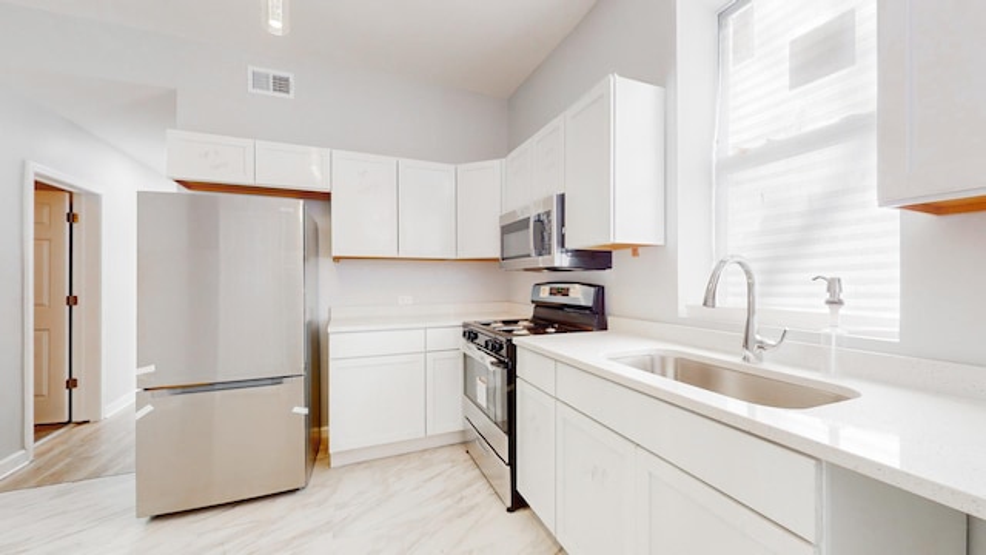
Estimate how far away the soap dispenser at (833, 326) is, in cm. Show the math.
Edges: (817, 275), (834, 376)
Real size ~ 31.5 cm
Size in pixels = sqrt((834 - 817)**2 + (376 - 275)**2) = 102 px
Focal length ~ 380 px
Distance = focal length * real size / size in pixels = 380 * 31.5 / 102 = 117.4 cm
